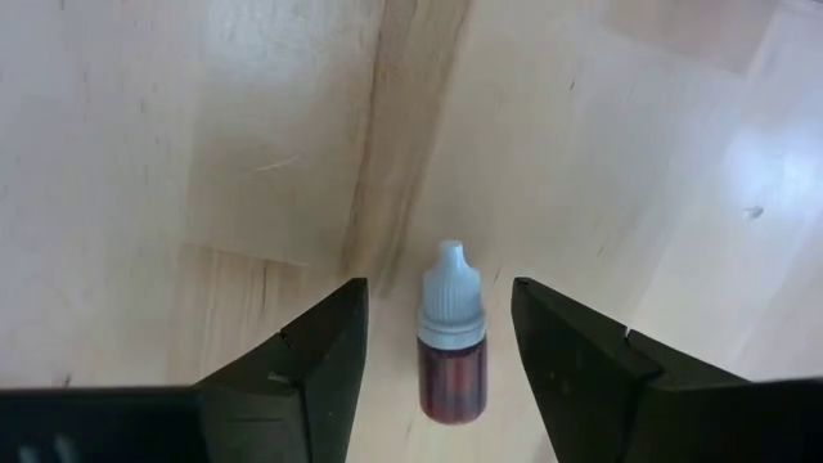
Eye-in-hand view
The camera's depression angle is 71 deg.
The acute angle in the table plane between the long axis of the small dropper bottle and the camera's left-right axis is 89 deg.
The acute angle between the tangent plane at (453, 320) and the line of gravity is 66 deg.
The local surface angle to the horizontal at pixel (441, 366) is 21 deg.
